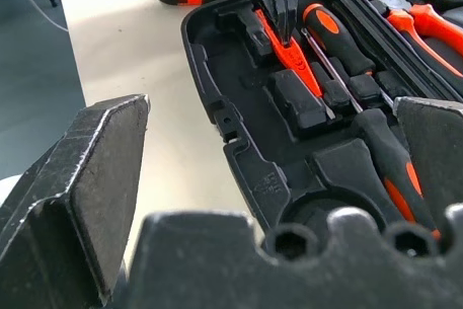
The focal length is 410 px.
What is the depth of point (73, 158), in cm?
6.4
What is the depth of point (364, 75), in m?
0.279
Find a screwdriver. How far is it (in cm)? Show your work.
Location: (391, 159)
Endpoints: (358, 135), (385, 120)
Size in pixels = sqrt((385 - 358)^2 + (135 - 120)^2) = 31 px
Real size: about 1.9 cm
Distance = focal length * real size / size in pixels = 410 * 1.9 / 31 = 25.1 cm
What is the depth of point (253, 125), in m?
0.265
